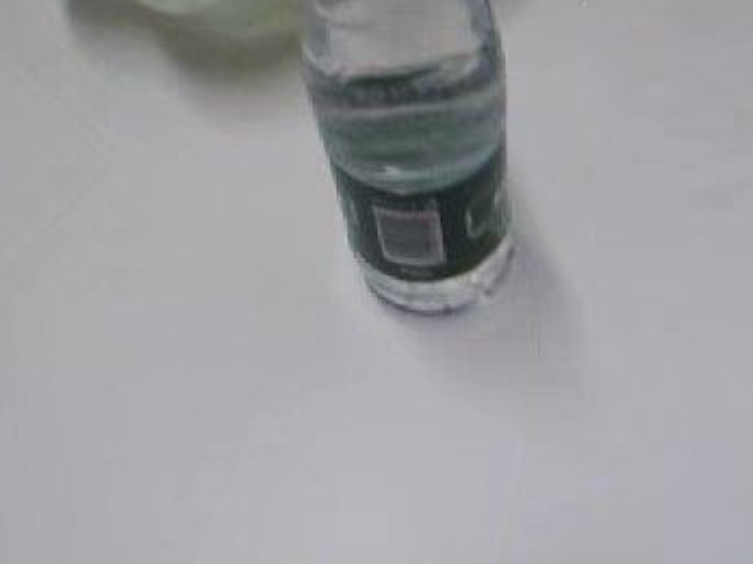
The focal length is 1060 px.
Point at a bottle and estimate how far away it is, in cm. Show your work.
Position in the image: (402, 44)
Opposite edges: (313, 104), (504, 90)
Apparent span = √((504 − 313)² + (104 − 90)²) = 192 px
Physical span ≈ 5.3 cm
Depth = focal length × physical span / apparent span = 1060 × 5.3 / 192 = 29.3 cm
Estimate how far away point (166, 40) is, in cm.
45.6
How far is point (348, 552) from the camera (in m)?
0.353
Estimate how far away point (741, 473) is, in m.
0.364
